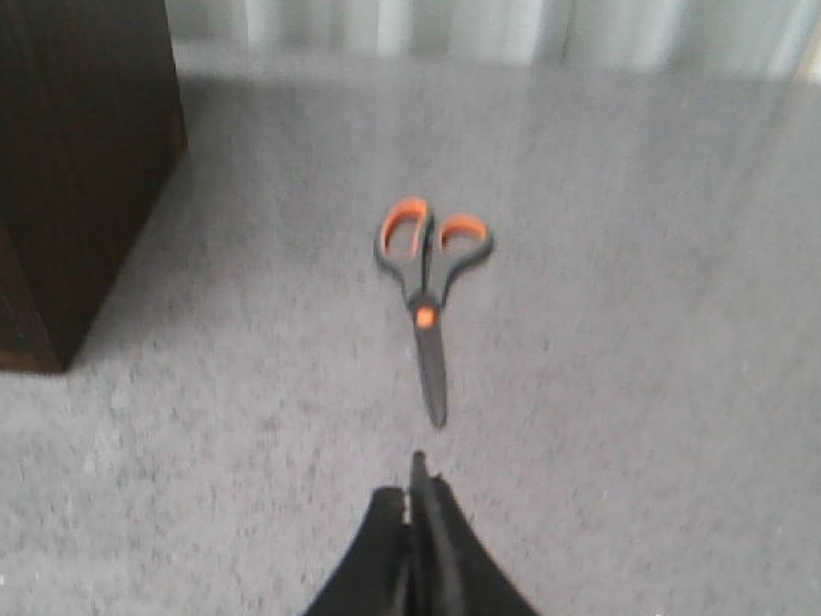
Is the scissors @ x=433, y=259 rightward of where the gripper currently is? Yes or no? yes
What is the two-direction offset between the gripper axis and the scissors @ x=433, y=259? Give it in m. 0.015 m to the right and 0.045 m down
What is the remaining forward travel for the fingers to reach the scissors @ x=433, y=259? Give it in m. about 0.359 m
